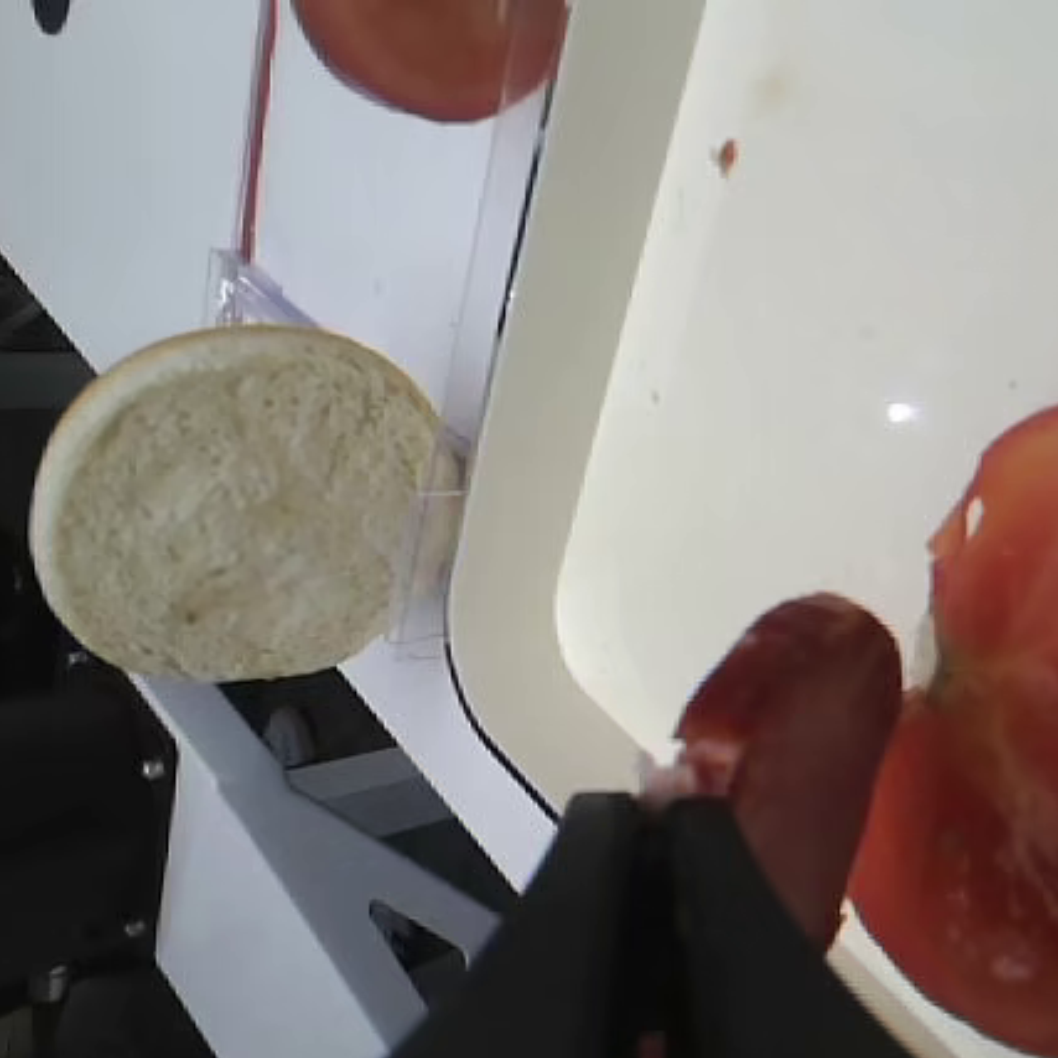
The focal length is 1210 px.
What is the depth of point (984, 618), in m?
0.170
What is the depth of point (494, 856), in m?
0.318
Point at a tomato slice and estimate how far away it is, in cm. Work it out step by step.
Position in the image: (444, 60)
Edge pixels: (325, 60), (556, 60)
Span in the image = 556 − 325 = 231 px
Actual span ≈ 4.3 cm
Depth = focal length × actual span / span in the image = 1210 × 4.3 / 231 = 22.5 cm
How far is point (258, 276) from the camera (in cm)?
37.8
